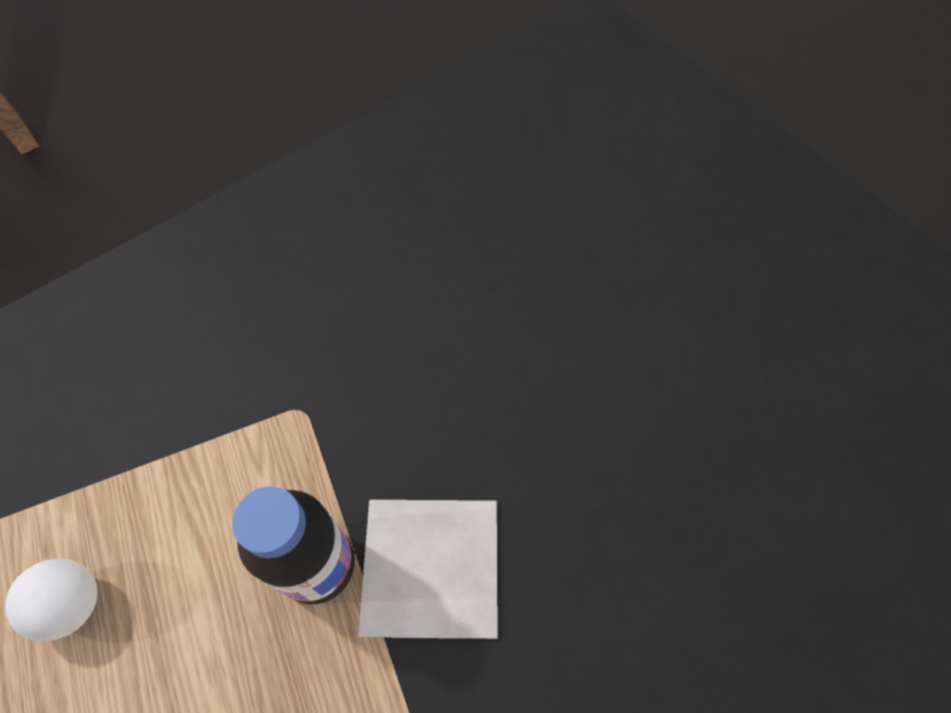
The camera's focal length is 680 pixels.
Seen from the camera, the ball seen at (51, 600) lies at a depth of 35.4 centimeters.
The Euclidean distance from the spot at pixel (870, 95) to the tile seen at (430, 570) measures 181.4 centimeters.
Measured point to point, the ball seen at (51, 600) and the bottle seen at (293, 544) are 15.3 centimeters apart.
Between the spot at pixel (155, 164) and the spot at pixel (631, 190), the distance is 139.1 centimeters.
